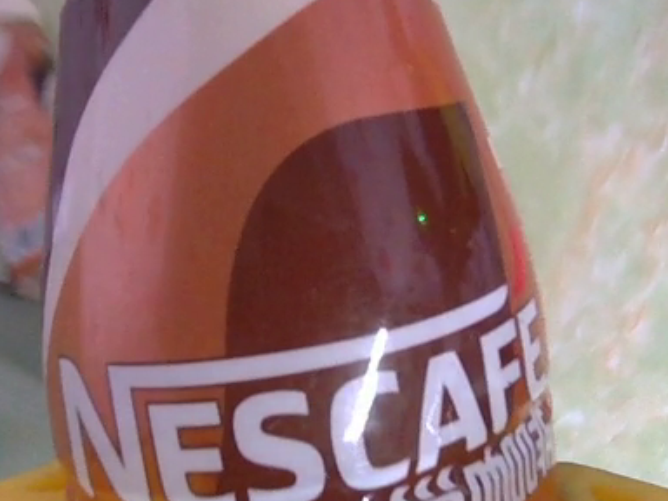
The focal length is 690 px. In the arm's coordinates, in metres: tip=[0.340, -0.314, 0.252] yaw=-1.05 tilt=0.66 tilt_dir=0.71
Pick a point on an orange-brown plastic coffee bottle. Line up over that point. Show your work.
Orange-brown plastic coffee bottle: pixel (296, 270)
Where the gripper would land: (338, 447)
Offset right in the picture ≈ 0.002 m
Offset up in the picture ≈ 0.022 m
Picture right, in the arm's axes = (cos(yaw), sin(yaw)) = (cos(-1.05), sin(-1.05)) = (0.498, -0.867)
Picture up, in the arm's axes = (-sin(yaw), cos(yaw)) = (0.867, 0.498)
Move = offset right * picture right + offset up * picture up = 0.002 * (0.498, -0.867) + 0.022 * (0.867, 0.498) = (0.020, 0.009) m
Target = tip + move = (0.340, -0.314) + (0.020, 0.009) = (0.360, -0.305) m
Distance to move = sqrt(0.020^2 + 0.009^2) = 0.022 m
Lined up to begin with (within 0.02 m)? 0.022 >= 0.02, so no
